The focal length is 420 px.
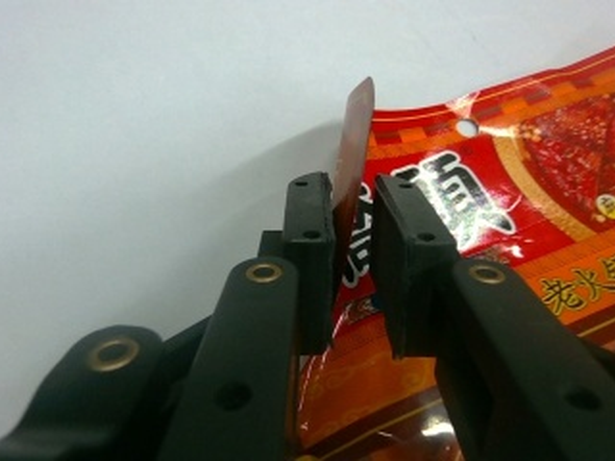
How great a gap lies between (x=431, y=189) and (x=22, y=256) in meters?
0.12

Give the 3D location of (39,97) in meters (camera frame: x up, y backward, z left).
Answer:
(0.040, -0.129, 0.081)

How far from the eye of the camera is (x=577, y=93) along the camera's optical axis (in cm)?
15.3

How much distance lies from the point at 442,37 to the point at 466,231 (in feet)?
0.28

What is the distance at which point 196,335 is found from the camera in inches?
2.76

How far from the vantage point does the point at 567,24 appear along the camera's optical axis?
17.6 centimetres

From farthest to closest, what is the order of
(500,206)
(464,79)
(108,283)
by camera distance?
(464,79) → (500,206) → (108,283)

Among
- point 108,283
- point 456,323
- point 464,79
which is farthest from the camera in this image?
point 464,79

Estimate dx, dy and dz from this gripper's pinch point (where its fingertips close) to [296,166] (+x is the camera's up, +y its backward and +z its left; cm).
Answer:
(1.5, -2.1, 1.2)

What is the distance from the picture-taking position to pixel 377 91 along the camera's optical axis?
5.74 inches

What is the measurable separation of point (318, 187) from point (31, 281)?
7.5 cm

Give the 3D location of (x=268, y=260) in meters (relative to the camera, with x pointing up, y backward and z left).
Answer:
(-0.006, -0.080, 0.007)

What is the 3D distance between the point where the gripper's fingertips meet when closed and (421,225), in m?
0.03

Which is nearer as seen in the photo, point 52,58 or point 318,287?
point 318,287

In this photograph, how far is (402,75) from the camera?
0.494 feet

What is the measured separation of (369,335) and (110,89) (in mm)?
109

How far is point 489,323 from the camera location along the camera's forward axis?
61 mm

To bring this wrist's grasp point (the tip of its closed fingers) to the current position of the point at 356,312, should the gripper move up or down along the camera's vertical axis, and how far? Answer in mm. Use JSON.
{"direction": "down", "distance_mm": 23}

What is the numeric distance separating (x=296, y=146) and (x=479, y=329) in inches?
3.41

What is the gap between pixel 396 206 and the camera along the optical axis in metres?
0.09

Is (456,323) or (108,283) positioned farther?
(108,283)

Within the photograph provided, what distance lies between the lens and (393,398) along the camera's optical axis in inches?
3.35

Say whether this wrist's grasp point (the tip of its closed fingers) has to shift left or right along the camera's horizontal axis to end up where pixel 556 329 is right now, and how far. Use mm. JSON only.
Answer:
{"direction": "right", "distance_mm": 28}

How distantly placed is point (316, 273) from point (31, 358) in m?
0.07

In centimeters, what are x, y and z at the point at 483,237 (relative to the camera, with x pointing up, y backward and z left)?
(-0.2, -12.3, -5.3)

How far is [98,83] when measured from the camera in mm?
133
